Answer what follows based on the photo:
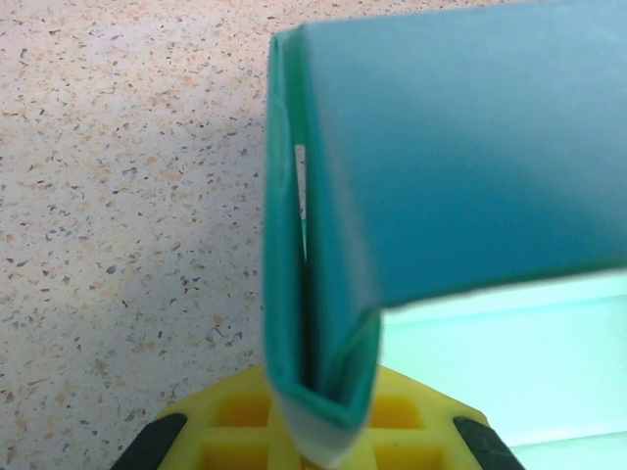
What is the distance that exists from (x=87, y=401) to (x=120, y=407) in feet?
0.036

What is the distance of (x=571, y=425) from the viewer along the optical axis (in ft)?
0.418

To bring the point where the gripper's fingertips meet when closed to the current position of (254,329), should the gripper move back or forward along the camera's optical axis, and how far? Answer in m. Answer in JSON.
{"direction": "forward", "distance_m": 0.043}

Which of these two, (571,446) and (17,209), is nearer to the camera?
(571,446)

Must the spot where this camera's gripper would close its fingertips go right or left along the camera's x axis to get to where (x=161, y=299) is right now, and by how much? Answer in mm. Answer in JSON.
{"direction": "left", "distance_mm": 56}

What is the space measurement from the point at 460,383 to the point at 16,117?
0.211 m

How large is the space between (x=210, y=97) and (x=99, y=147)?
0.178 ft

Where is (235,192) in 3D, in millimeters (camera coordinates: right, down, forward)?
(-33, -18, 160)

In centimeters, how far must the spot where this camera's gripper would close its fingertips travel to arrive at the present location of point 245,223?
7.7

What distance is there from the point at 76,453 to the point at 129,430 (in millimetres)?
16

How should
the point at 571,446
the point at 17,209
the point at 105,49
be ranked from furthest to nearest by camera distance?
the point at 105,49 → the point at 17,209 → the point at 571,446

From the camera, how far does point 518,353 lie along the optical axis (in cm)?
13.5

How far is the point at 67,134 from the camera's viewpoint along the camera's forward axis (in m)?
0.164

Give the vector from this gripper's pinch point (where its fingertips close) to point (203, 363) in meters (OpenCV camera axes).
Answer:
(-0.039, 0.010, 0.036)

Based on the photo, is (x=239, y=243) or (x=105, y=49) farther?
(x=105, y=49)

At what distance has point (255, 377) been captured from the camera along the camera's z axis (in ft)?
0.253

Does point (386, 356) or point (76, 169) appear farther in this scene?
point (76, 169)

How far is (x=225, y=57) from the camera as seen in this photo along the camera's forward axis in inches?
7.61

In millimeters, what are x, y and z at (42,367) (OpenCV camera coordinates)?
(-89, 44, 124)

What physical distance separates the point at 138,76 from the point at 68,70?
33mm

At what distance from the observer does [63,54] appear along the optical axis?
0.184 meters

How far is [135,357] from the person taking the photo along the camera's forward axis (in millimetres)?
128

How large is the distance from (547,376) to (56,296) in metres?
0.176

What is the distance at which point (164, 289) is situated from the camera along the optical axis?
139mm

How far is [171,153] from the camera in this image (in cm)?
16.5

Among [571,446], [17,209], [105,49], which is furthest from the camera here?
[105,49]

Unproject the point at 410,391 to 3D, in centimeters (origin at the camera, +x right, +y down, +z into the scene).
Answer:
(1.8, 2.9, 7.1)
